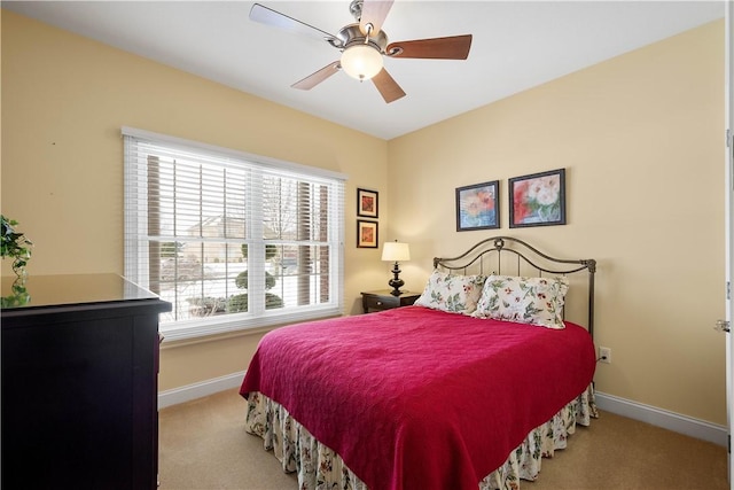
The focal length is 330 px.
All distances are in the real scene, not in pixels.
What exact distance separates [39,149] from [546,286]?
11.7 ft

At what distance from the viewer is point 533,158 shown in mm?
2949

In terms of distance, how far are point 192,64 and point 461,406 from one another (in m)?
3.02

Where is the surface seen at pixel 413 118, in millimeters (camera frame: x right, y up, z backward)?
(509, 1383, -3660)

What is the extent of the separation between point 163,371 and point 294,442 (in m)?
1.43

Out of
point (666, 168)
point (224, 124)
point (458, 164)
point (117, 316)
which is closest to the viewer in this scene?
point (117, 316)

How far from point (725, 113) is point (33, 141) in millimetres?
4320

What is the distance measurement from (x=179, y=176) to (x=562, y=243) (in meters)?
3.20

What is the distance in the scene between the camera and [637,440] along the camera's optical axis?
2115 mm

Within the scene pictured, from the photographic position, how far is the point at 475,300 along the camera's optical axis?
2.84 metres

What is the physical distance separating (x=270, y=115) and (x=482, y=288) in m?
2.56

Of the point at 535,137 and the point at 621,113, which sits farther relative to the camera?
the point at 535,137

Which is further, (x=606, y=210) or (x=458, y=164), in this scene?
(x=458, y=164)

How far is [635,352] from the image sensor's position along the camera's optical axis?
2.41 metres

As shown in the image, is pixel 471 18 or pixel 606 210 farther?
pixel 606 210

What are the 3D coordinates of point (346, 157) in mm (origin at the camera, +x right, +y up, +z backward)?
(-233, 1010, -3869)

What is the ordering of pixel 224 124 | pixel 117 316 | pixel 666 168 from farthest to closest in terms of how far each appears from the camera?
pixel 224 124 → pixel 666 168 → pixel 117 316

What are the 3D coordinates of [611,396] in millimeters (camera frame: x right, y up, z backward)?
(1836, -1135, -2504)

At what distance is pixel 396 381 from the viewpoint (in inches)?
54.7

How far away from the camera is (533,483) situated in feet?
5.65

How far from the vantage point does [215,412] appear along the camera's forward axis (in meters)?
2.52

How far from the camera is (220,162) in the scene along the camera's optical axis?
2.93 meters

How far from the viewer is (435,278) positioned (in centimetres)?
316
